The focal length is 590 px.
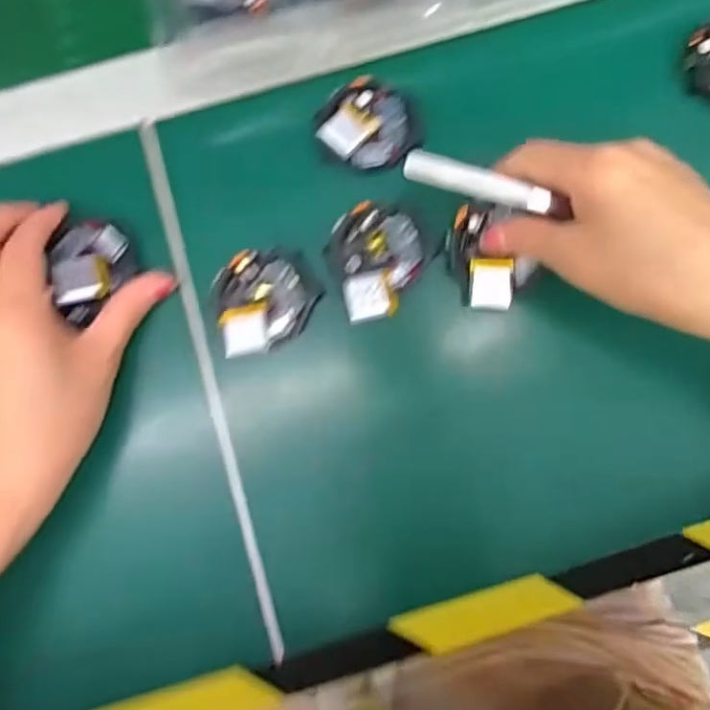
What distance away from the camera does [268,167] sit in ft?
1.017

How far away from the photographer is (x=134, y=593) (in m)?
0.356

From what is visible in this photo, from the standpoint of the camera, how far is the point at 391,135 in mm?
300

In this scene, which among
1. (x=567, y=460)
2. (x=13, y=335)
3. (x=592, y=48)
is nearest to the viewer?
(x=13, y=335)

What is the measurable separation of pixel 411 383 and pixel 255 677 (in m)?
0.307

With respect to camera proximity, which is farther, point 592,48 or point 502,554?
point 502,554

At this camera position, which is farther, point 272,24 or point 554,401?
point 554,401

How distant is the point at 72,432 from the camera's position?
0.283 meters

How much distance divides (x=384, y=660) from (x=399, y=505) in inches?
9.90

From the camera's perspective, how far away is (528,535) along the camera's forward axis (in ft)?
1.787

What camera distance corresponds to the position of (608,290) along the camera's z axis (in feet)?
0.754

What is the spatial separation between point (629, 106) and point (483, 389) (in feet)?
0.961

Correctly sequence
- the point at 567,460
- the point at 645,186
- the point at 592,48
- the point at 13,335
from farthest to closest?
the point at 567,460
the point at 592,48
the point at 13,335
the point at 645,186

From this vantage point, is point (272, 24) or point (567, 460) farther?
point (567, 460)

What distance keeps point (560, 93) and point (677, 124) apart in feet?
0.248

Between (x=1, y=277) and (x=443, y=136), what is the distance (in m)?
0.251

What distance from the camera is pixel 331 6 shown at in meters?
0.294

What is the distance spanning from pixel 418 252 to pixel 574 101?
0.495 ft

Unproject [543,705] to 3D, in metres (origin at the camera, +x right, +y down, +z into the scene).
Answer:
(0.117, 0.212, 0.400)

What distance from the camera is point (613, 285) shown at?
228 millimetres

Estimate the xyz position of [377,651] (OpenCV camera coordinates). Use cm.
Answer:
(1.2, 14.2, 31.7)

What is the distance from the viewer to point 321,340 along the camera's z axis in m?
0.558

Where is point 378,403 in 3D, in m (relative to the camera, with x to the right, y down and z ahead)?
(0.023, 0.042, 0.571)
